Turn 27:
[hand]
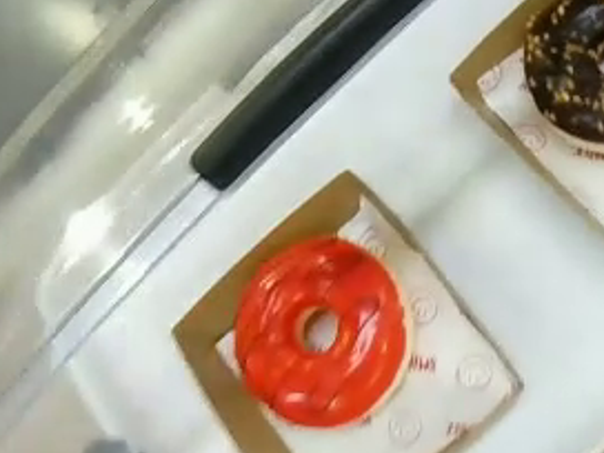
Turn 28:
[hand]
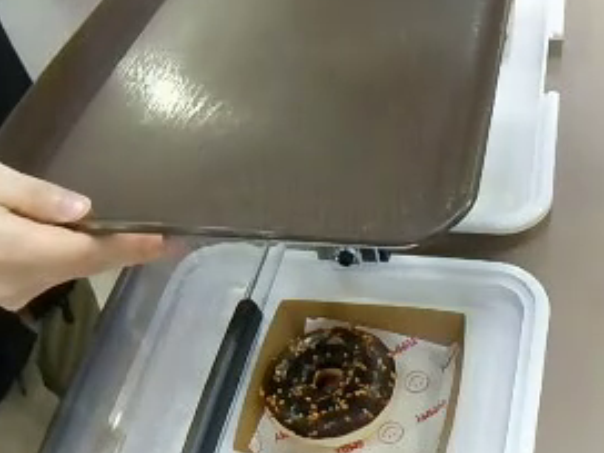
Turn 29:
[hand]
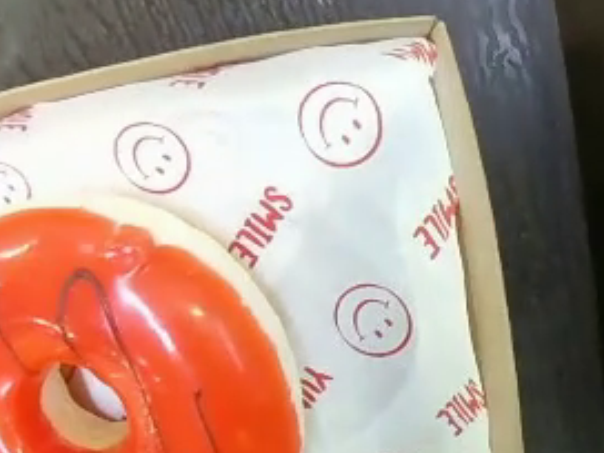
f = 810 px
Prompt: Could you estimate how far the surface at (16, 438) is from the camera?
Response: In camera coordinates, the surface at (16, 438) has a depth of 6.8 inches.

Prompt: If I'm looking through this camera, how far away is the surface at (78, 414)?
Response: The camera's distance to the surface at (78, 414) comes out to 7.2 inches.

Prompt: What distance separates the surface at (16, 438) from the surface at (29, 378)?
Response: The surface at (29, 378) lies at a distance from the surface at (16, 438) of about 0.6 inches.

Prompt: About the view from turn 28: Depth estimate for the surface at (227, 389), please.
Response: The image puts the surface at (227, 389) at a depth of 22.2 inches.

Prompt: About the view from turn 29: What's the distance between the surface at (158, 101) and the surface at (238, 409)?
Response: The vector from the surface at (158, 101) to the surface at (238, 409) has a length of 2.7 inches.

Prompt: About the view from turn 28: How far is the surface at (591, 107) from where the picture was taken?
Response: The range from the camera to the surface at (591, 107) is 29.1 inches.

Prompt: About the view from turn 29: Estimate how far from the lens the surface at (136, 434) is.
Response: The depth at the surface at (136, 434) is 6.4 inches.

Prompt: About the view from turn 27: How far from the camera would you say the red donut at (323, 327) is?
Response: Measured from the camera, the red donut at (323, 327) is 15.5 inches away.

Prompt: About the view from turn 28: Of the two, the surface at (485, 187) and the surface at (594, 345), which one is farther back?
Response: Comparing how far the surface at (485, 187) and the surface at (594, 345) are from the camera, the farther is the surface at (485, 187).

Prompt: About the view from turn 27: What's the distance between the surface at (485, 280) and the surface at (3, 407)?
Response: The vector from the surface at (485, 280) to the surface at (3, 407) has a length of 8.9 inches.

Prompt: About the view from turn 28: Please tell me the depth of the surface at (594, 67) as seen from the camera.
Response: The surface at (594, 67) lies at roughly 30.7 inches from the camera.

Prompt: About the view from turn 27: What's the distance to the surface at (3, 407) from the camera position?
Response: Relative to the camera, the surface at (3, 407) sits at a depth of 10.7 inches.

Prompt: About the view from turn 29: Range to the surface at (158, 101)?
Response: Relative to the camera, the surface at (158, 101) sits at a depth of 6.8 inches.

